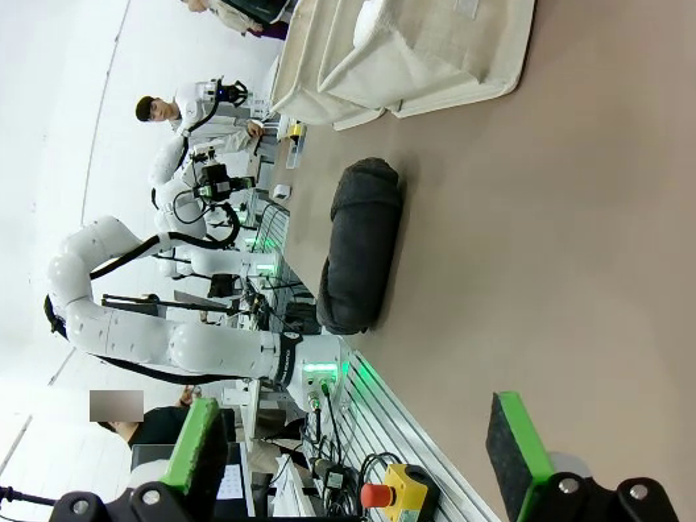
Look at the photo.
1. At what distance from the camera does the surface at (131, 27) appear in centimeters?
Roughly 432.2cm from the viewpoint.
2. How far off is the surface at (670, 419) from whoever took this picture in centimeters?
19.7cm, roughly.
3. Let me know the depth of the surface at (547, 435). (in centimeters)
Looks like 28.2cm.
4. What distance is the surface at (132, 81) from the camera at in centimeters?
I'd estimate 440.9cm.
